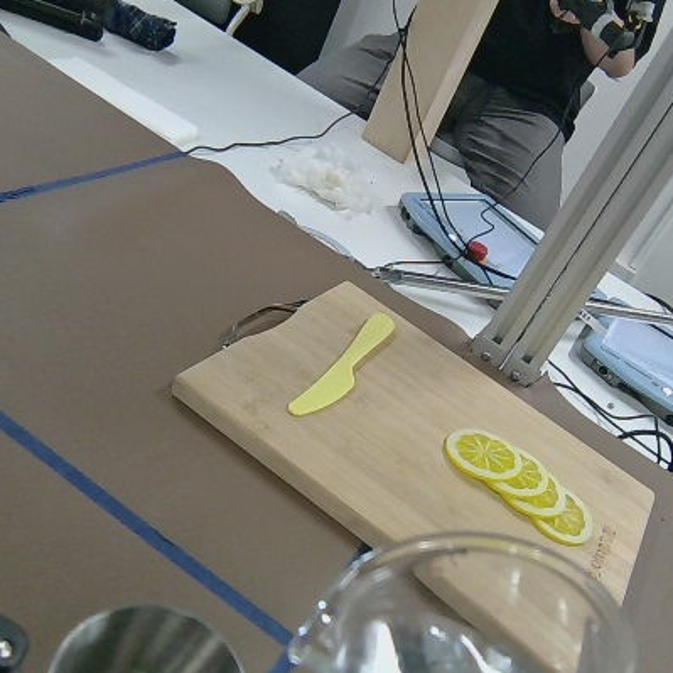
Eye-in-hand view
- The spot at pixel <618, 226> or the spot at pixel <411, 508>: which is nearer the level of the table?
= spot at pixel <411, 508>
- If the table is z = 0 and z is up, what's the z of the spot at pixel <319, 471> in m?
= 0.018
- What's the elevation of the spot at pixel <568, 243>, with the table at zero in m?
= 0.144
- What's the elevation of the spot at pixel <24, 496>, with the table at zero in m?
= 0.000
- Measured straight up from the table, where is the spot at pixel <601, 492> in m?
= 0.017
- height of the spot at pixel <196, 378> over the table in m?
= 0.019
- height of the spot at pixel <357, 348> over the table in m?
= 0.021
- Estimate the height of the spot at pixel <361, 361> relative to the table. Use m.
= 0.019
